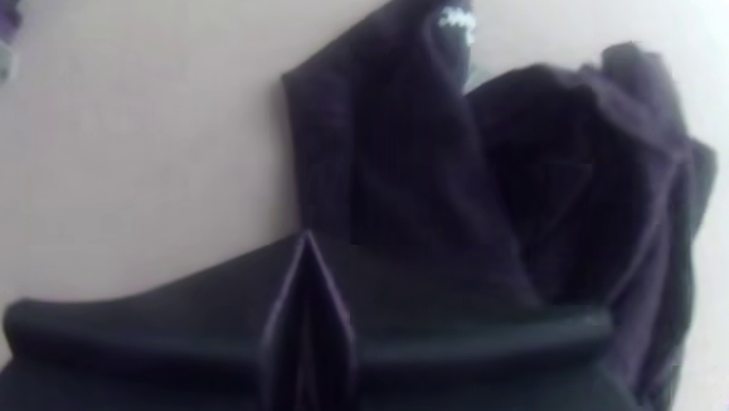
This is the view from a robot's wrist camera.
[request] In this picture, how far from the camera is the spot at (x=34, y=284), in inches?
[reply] Around 8.2 inches.
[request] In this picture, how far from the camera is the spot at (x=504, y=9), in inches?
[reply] Around 9.0 inches.
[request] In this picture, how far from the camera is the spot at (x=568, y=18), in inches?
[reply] Around 9.0 inches.
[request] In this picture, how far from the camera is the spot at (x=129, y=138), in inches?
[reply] Around 8.7 inches.
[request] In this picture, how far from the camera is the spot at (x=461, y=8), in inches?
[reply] Around 7.6 inches.
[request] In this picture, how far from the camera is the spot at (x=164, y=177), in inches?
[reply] Around 8.5 inches.
